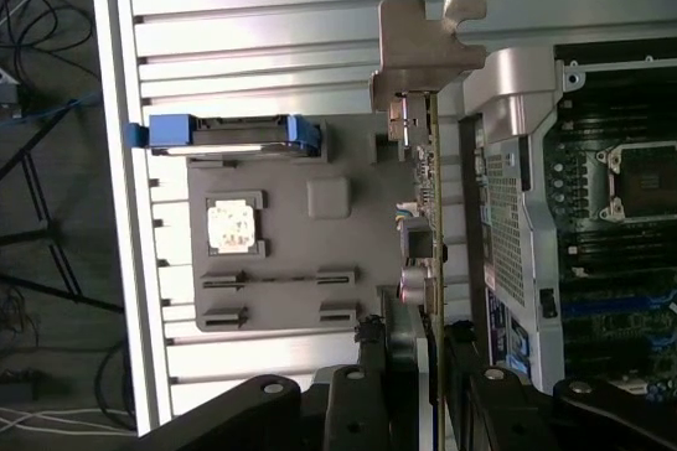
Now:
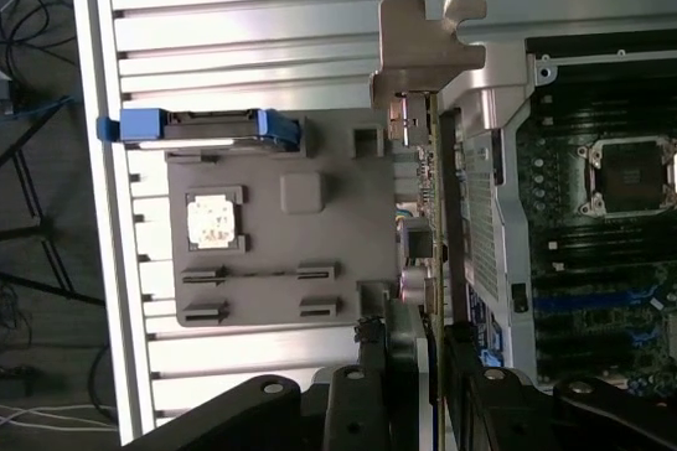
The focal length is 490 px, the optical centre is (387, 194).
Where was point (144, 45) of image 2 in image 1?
[162, 50]
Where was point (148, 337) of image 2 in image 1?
[166, 342]
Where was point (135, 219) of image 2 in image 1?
[155, 224]
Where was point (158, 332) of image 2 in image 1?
[176, 337]
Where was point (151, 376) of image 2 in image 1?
[170, 381]
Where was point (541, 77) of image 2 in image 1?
[569, 83]
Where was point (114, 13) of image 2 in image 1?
[135, 18]
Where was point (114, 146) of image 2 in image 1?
[135, 151]
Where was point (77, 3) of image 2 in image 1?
[98, 8]
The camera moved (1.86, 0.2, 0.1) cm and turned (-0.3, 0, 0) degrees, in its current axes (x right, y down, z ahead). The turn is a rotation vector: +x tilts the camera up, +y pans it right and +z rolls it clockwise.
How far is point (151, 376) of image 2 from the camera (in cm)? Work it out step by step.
Match in image 1: (170, 381)
Lens distortion: small
Corrected for the turn = (170, 381) rotated by (0.3, 0, 0) degrees = (170, 378)
Disparity in x = 170 − 151 = 19 px
Pixels from centre = 170 − 387 = -217 px
Depth = (focal length × move right − pixels from centre × move ahead) ÷ disparity = (490 × 1.86 − (-217) × 0.1) ÷ 19 = (911.4 − (-21.7)) ÷ 19 = 933.1 ÷ 19 = 49.1 cm
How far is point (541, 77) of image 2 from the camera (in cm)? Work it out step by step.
Match in image 1: (569, 83)
Lens distortion: small
Corrected for the turn = (569, 83) rotated by (0.3, 0, 0) degrees = (569, 80)
Disparity in x = 569 − 541 = 28 px
Pixels from centre = 569 − 387 = 182 px
Depth = (focal length × move right − pixels from centre × move ahead) ÷ disparity = (490 × 1.86 − 182 × 0.1) ÷ 28 = (911.4 − 18.2) ÷ 28 = 893.2 ÷ 28 = 31.9 cm
